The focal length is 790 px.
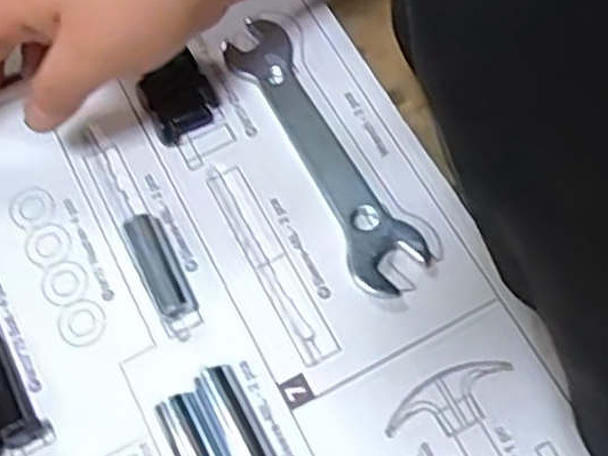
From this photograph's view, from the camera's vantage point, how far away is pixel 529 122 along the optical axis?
206mm

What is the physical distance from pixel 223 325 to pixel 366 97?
13.2cm

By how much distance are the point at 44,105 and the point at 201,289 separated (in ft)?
0.34

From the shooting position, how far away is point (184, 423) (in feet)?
1.05

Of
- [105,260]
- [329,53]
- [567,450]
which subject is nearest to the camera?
[567,450]

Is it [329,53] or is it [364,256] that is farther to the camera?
[329,53]

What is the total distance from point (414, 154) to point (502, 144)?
158 millimetres

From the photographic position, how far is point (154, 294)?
34.7cm

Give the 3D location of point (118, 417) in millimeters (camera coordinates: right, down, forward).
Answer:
(-78, 80, 331)

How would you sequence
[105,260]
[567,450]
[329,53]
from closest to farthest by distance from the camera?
[567,450]
[105,260]
[329,53]

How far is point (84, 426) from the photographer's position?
12.96 inches

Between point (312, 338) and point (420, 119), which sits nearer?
point (312, 338)

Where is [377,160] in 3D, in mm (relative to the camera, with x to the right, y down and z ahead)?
(34, -32, 370)

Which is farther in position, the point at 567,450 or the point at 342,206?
the point at 342,206

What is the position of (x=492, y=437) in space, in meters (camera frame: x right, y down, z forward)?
(0.076, 0.085, 0.325)

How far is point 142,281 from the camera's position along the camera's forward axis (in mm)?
350

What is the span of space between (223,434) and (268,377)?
0.03 metres

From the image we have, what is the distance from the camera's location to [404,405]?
0.33 m

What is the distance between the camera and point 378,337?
34.2cm

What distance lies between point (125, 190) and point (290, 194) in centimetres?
7.8

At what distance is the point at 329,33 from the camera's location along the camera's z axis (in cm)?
40.0

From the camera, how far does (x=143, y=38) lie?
0.32 metres

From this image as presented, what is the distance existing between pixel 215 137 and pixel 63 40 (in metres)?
0.09
